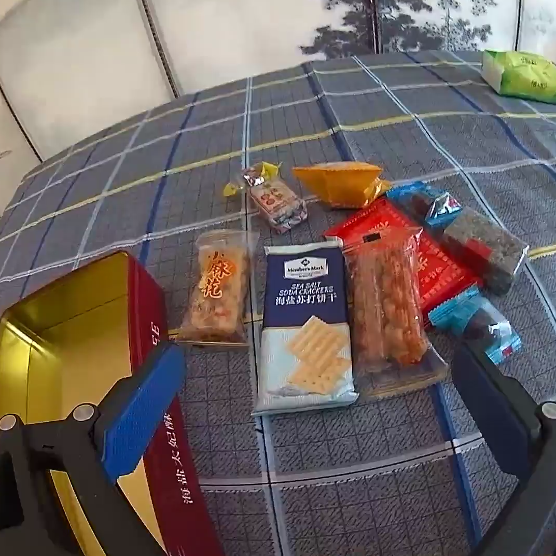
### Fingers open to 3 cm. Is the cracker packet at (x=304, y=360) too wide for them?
Yes

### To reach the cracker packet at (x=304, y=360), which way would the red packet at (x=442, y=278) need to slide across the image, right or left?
Left

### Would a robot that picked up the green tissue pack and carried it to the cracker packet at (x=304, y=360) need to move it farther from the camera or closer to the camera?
Closer

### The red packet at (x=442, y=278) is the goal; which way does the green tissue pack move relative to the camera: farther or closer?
Closer

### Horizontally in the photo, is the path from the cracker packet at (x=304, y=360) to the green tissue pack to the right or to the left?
Right

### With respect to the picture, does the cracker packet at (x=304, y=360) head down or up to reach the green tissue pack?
Up

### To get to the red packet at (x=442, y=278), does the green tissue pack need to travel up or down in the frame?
Down

